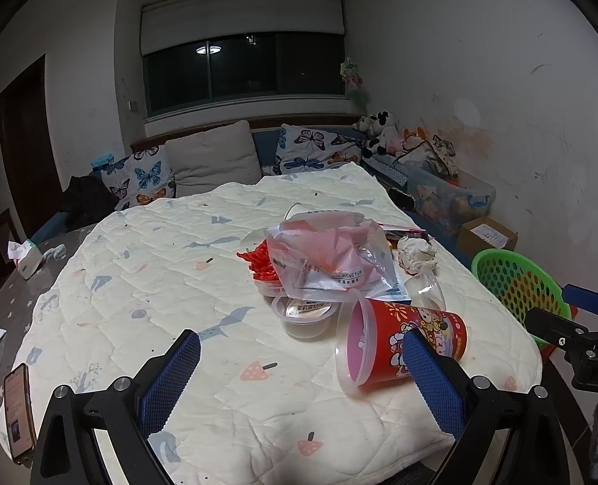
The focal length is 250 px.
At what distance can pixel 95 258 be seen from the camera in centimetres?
41.2

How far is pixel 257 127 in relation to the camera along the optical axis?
1920mm

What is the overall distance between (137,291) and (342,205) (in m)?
0.439

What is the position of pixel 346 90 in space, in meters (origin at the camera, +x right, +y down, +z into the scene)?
(0.491, -1.609, 2.250)

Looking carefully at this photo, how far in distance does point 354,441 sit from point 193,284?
0.953 ft

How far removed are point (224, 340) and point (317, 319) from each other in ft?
0.354

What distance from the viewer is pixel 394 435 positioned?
0.153m

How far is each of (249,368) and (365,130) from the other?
1878 millimetres

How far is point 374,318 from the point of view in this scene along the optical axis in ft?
0.579

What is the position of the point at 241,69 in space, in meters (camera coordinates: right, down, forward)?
(-0.566, -1.745, 2.017)

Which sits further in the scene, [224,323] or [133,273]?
[133,273]

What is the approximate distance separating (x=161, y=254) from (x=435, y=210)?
1114mm

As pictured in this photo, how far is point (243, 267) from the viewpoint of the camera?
1.210 feet

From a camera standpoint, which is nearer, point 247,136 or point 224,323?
point 224,323

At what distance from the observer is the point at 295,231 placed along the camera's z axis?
0.773 ft

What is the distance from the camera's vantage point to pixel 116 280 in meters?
0.350

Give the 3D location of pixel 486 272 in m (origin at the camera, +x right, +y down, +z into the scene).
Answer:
(0.431, 0.060, 0.454)

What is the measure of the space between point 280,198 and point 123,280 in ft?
1.293

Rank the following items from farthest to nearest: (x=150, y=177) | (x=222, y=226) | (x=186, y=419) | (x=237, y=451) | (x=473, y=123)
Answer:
(x=150, y=177) > (x=473, y=123) > (x=222, y=226) > (x=186, y=419) > (x=237, y=451)

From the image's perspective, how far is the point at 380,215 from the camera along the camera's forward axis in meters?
0.499

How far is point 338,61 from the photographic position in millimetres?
2124

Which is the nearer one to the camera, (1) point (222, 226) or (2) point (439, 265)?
(2) point (439, 265)

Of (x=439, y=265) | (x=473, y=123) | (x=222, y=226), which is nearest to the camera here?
(x=439, y=265)
